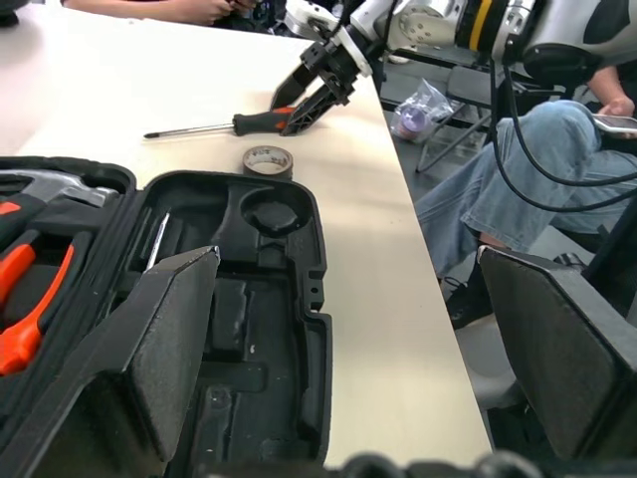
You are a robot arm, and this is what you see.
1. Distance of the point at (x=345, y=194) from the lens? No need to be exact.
15 inches.
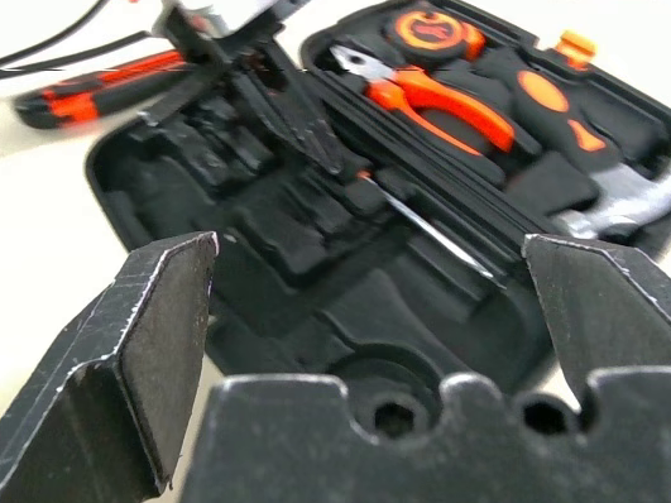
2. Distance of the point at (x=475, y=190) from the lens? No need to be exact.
10 inches.
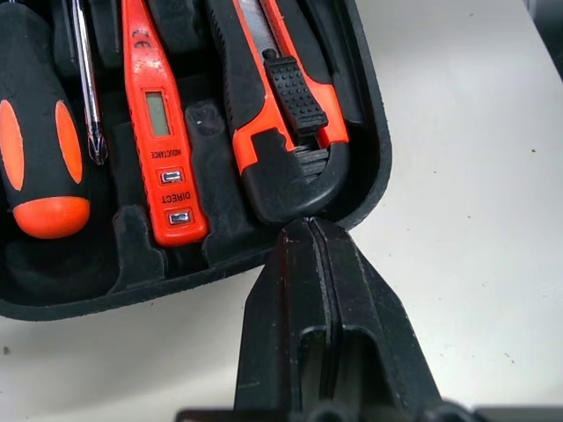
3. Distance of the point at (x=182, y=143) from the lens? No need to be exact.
5 inches.
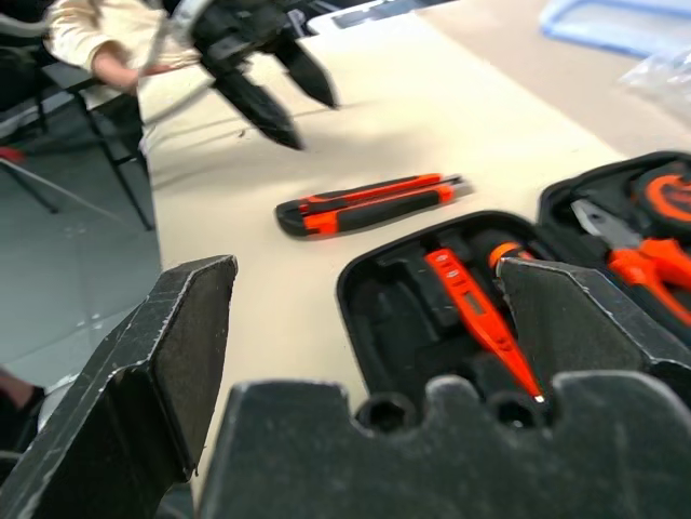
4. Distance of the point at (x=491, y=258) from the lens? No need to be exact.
11 inches.
